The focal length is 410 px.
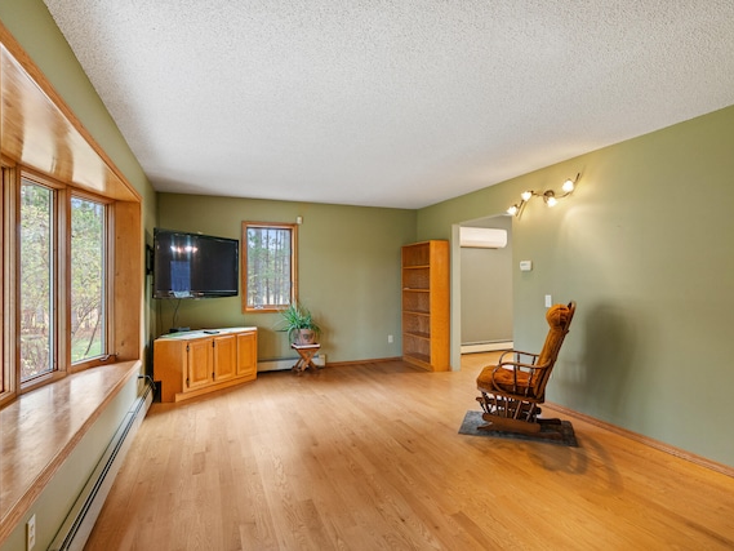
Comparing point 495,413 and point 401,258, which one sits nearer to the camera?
point 495,413

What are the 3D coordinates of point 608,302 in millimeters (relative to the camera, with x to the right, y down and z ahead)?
(2118, 238, 3520)

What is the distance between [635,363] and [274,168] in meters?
3.77

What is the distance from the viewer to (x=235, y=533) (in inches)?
83.2

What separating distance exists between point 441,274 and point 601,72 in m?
3.80

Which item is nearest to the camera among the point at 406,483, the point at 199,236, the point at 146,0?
the point at 146,0

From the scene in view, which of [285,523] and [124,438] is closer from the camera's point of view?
[285,523]

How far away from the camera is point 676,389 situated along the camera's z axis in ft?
9.82

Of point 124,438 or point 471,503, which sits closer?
point 471,503

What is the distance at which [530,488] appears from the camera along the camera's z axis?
253cm

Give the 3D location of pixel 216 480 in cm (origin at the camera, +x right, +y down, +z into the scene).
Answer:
(-98, 134, 267)

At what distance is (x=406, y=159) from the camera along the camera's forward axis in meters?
3.91

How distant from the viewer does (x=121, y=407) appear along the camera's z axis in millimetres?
3294

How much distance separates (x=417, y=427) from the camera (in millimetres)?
3591

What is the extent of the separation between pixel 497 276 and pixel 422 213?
2.09 m

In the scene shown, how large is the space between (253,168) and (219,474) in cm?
286

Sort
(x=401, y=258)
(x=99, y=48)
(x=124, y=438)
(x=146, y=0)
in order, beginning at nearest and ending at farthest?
1. (x=146, y=0)
2. (x=99, y=48)
3. (x=124, y=438)
4. (x=401, y=258)

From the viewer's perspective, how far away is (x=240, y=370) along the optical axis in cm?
513

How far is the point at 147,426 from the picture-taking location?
12.1ft

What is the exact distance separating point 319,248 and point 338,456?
11.7 ft

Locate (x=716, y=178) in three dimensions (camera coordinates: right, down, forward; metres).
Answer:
(2.42, -0.67, 2.76)

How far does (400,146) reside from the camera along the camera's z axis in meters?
3.53

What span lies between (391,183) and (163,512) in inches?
151
